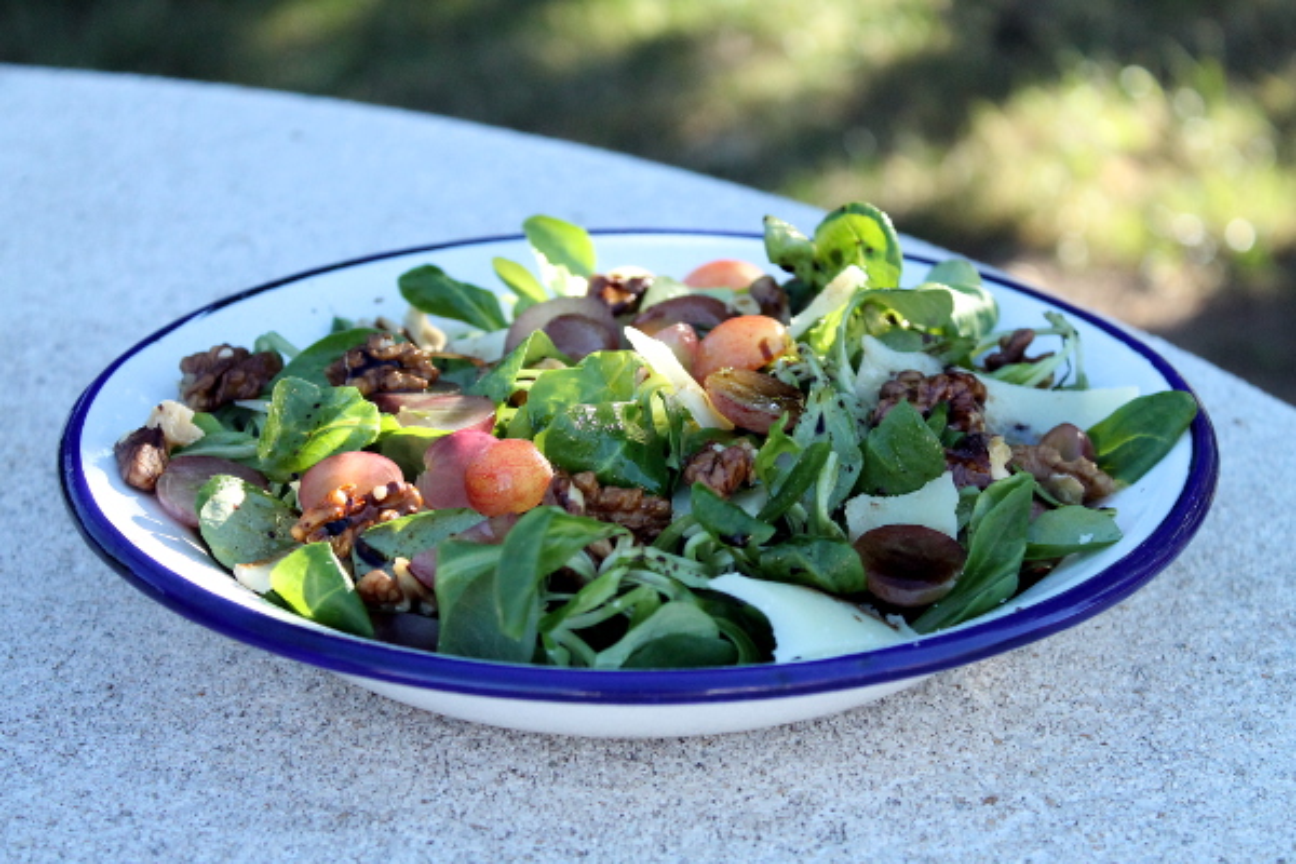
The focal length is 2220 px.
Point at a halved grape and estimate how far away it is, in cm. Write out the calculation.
Location: (910, 564)
Endpoints: (860, 556), (962, 571)
Span in pixels = √((962 - 860)² + (571 - 556)²) = 103 px
Real span ≈ 2.1 cm
Depth = focal length · real span / span in pixels = 2220 · 2.1 / 103 = 45.3 cm
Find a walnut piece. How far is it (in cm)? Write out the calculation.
Location: (355, 515)
Endpoints: (292, 534), (417, 491)
Span in pixels = √((417 - 292)² + (534 - 491)²) = 132 px
Real span ≈ 2.9 cm
Depth = focal length · real span / span in pixels = 2220 · 2.9 / 132 = 48.8 cm
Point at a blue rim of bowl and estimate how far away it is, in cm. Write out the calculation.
Location: (664, 679)
Endpoints: (93, 549), (1165, 567)
Span in pixels = √((1165 - 93)² + (567 - 549)²) = 1072 px
Real span ≈ 20.5 cm
Depth = focal length · real span / span in pixels = 2220 · 20.5 / 1072 = 42.5 cm
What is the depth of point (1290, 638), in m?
0.53
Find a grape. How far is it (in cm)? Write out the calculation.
Location: (346, 474)
Endpoints: (299, 487), (396, 465)
Span in pixels = √((396 - 299)² + (487 - 465)²) = 99 px
Real span ≈ 2.2 cm
Depth = focal length · real span / span in pixels = 2220 · 2.2 / 99 = 49.3 cm
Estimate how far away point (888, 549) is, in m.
0.47
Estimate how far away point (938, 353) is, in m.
0.55
